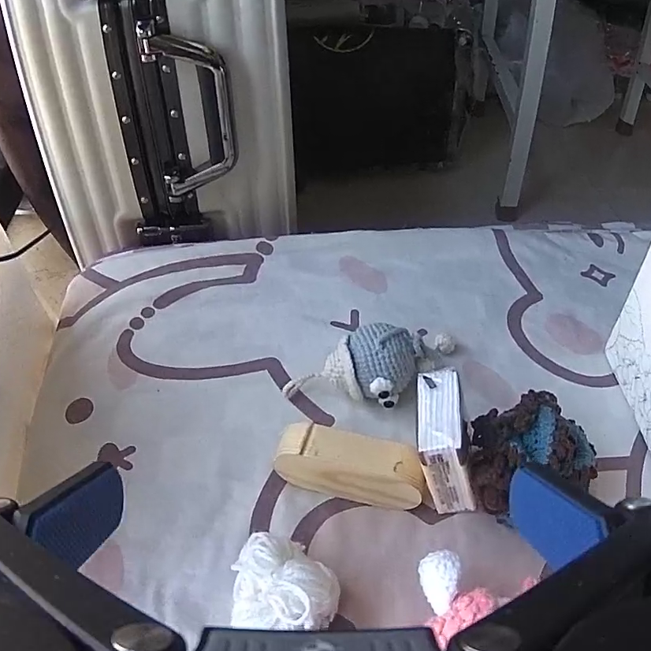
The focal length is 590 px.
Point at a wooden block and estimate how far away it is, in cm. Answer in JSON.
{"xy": [332, 462], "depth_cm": 32.8}
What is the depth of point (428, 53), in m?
0.771
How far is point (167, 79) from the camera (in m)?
0.430
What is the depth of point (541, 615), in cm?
6.3
